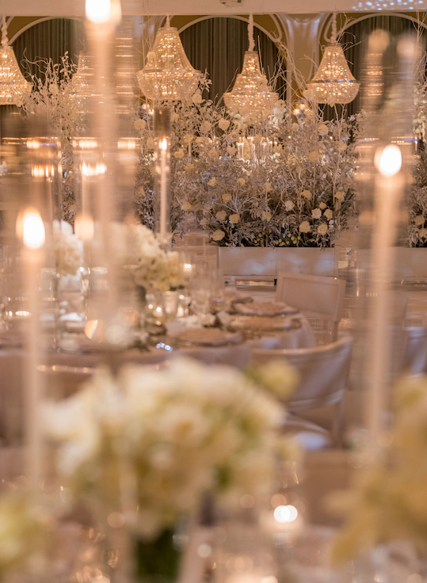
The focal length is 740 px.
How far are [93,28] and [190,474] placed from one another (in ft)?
1.46

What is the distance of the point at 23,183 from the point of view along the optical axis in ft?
14.9

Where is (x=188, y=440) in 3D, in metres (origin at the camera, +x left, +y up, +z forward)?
(0.02, -0.14, 0.70)

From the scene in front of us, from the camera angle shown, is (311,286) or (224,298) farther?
(311,286)

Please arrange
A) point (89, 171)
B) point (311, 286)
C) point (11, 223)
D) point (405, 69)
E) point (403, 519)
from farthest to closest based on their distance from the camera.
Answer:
point (405, 69) > point (311, 286) > point (11, 223) > point (89, 171) > point (403, 519)

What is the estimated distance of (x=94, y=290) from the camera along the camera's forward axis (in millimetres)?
1433

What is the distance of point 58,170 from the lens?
6.82 metres

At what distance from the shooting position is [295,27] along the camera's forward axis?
13.5 metres

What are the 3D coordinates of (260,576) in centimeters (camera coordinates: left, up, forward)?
(-5, -33, 86)

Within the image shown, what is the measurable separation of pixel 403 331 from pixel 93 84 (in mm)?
1890

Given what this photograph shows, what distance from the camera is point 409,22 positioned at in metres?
14.1

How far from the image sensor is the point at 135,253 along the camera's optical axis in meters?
2.53

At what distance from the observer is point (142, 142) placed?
7.70 m

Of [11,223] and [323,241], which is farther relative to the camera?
[323,241]

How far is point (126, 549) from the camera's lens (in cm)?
75

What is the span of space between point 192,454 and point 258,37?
15024 mm

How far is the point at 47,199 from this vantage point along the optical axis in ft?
12.8

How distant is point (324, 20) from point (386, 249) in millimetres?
13599

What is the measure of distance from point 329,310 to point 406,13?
38.4ft

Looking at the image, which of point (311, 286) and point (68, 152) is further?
point (68, 152)

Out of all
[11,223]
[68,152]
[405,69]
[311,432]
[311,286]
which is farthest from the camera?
[68,152]

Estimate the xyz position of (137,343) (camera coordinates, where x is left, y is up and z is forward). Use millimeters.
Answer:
(255, -174, 2469)

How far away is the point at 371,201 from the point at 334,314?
256cm
